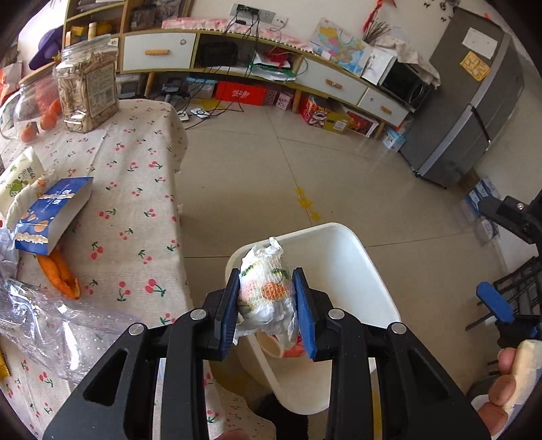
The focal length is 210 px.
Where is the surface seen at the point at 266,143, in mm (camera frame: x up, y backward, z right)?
(353, -867, -3)

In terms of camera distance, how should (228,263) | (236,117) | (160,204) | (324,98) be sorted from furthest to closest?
(324,98)
(236,117)
(228,263)
(160,204)

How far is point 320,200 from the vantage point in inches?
29.78

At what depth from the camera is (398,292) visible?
625 mm

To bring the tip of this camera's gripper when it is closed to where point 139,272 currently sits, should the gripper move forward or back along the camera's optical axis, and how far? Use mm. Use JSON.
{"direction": "forward", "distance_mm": 19}

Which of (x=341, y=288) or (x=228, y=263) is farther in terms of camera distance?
(x=341, y=288)

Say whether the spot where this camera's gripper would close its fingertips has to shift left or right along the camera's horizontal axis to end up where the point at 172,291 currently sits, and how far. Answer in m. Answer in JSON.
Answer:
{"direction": "left", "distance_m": 0.077}

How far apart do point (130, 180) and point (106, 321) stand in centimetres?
15.2

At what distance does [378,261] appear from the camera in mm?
677

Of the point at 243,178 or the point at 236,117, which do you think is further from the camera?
the point at 236,117

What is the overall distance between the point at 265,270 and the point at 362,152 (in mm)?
1308

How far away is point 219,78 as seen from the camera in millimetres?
896

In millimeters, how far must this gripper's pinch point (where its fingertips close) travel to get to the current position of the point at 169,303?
84

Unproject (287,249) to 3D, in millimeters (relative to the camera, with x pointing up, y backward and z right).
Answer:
(-36, -296, 29)

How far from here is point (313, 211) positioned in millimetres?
713

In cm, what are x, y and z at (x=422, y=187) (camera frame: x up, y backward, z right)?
(29.1, -128.4, 121.5)

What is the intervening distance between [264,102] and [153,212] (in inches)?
45.91

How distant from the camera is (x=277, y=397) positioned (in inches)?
6.26

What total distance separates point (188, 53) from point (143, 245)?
40.09 inches

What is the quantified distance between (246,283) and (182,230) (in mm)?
473

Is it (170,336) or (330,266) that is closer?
(170,336)

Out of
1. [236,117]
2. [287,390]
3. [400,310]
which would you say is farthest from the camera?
[236,117]

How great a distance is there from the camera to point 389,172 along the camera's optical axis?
1145 millimetres

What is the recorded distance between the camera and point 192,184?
0.62 meters

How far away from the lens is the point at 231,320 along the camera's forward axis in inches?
3.18

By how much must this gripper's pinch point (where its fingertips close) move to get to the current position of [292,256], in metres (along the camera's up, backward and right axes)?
(-0.016, -0.193, 0.041)

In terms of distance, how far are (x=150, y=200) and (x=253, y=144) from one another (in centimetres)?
71.5
